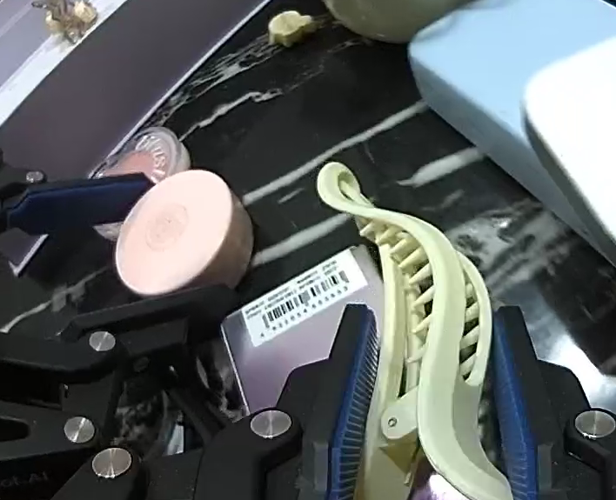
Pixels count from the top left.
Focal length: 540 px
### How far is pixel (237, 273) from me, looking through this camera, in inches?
Roughly 6.8 inches.

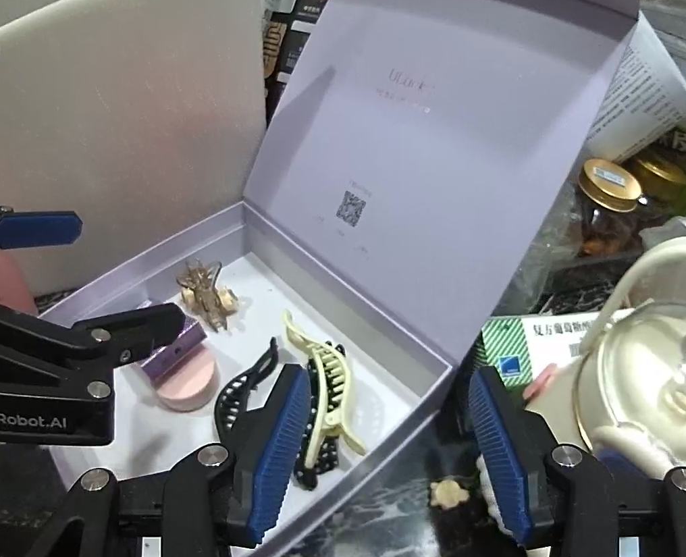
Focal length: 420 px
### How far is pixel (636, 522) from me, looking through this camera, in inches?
Roughly 2.3 inches.

